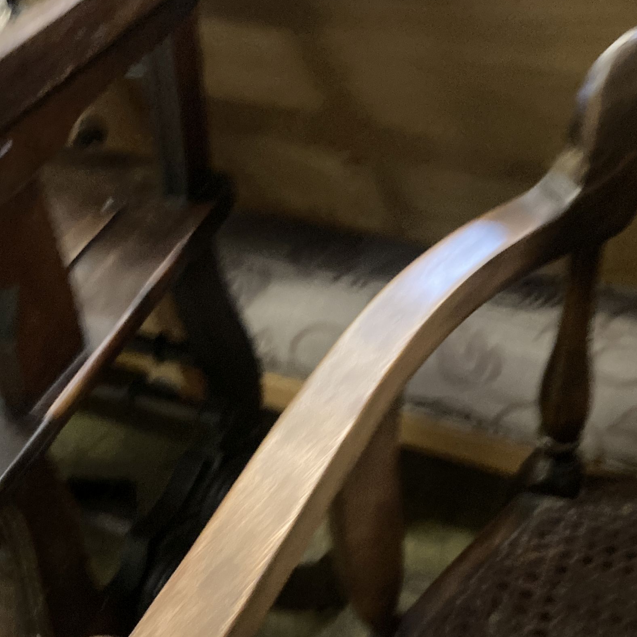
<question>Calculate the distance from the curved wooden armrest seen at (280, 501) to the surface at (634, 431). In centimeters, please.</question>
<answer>58.9 cm</answer>
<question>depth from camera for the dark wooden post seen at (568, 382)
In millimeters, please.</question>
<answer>860 mm</answer>
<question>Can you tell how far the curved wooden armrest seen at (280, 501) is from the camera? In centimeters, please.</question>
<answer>62.3 cm</answer>
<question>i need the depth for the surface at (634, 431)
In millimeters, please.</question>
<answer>1122 mm</answer>
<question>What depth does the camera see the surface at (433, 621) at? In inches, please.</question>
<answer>33.1 in</answer>
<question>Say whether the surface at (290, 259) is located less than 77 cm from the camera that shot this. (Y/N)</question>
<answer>N</answer>
